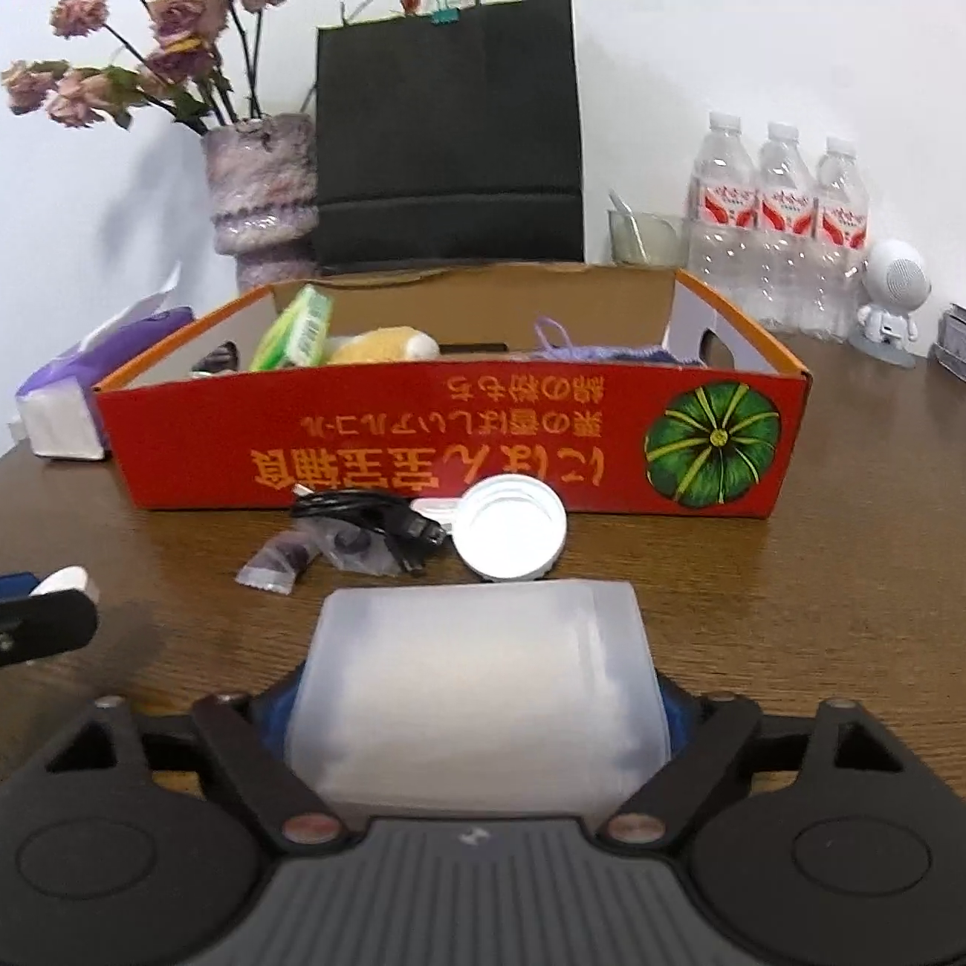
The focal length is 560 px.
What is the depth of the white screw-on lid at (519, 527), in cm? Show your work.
Real span ~ 4.1 cm
Endpoints: (452, 527), (566, 527)
Span in the image = 566 - 452 = 114 px
Distance = focal length * real span / span in the image = 560 * 4.1 / 114 = 20.1 cm
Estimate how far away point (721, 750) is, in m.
0.072
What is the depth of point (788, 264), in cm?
44.0
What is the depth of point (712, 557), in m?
0.211
